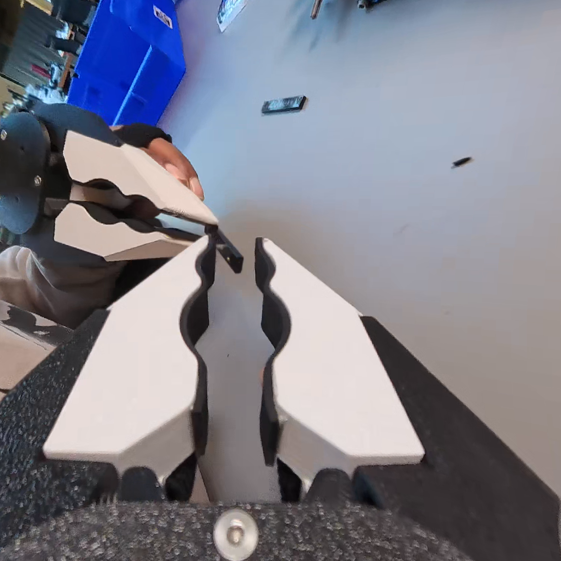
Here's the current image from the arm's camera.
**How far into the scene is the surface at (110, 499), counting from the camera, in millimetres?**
Depth: 59 millimetres.

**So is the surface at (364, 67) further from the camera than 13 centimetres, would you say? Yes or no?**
yes

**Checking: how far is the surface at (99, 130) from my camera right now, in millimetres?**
Roughly 186 millimetres.

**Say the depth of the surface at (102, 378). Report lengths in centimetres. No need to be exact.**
Its depth is about 7 centimetres.

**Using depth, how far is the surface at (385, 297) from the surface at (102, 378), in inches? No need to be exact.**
~5 inches

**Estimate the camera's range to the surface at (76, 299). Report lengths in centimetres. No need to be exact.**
32 centimetres from the camera.

